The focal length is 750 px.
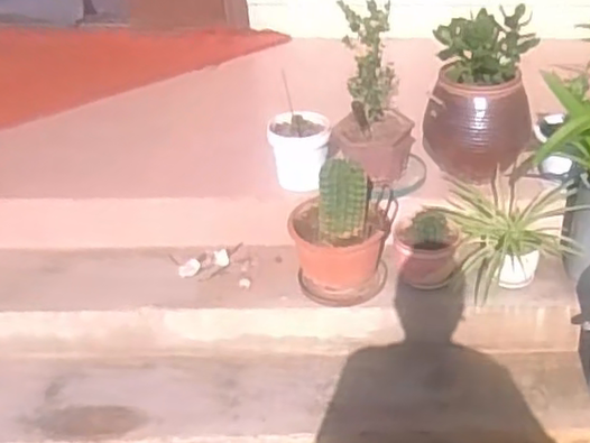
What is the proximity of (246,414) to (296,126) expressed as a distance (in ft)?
2.452

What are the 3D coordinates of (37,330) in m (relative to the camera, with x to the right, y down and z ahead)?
(-0.640, 0.283, 2.015)

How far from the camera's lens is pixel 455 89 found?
6.238ft

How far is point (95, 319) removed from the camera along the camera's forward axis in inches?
78.99

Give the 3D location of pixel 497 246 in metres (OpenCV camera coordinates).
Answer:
(0.499, 0.060, 1.792)

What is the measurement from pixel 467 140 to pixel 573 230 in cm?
36.2

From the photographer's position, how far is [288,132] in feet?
6.534

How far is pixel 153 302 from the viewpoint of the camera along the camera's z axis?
6.540ft

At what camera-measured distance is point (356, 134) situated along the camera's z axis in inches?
77.57

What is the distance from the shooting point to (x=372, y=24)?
5.890ft

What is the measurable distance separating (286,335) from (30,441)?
2.079 ft

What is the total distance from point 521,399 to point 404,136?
73.9cm

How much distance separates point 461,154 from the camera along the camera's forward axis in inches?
77.69

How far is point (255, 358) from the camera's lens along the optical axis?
1906 mm

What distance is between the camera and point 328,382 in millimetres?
1848

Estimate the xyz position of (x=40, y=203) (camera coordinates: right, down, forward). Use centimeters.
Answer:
(-72.0, -4.2, 234.2)

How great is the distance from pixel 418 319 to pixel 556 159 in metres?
0.547

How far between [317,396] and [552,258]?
703 mm
